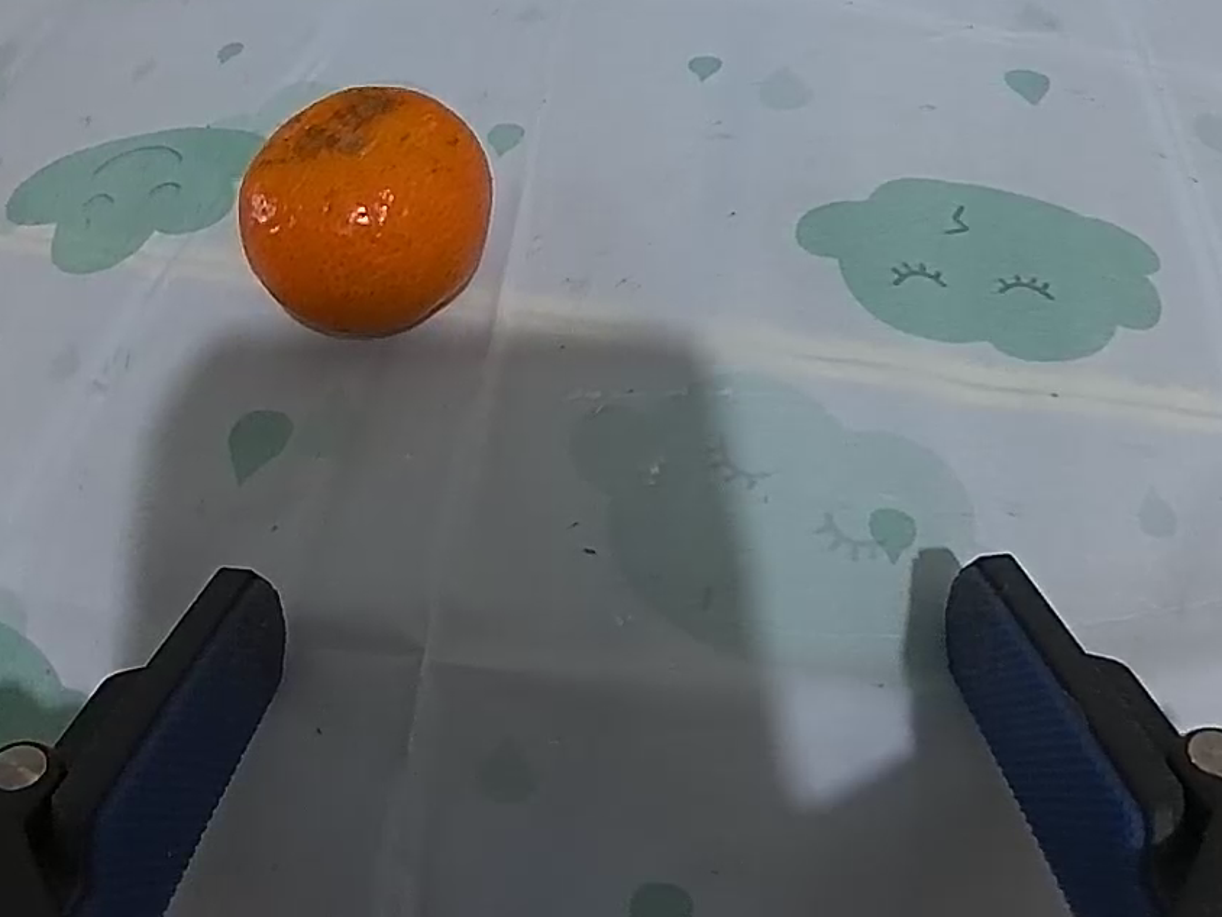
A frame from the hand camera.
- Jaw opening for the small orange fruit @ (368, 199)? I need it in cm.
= 4.1
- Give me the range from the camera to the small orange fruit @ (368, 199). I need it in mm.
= 129
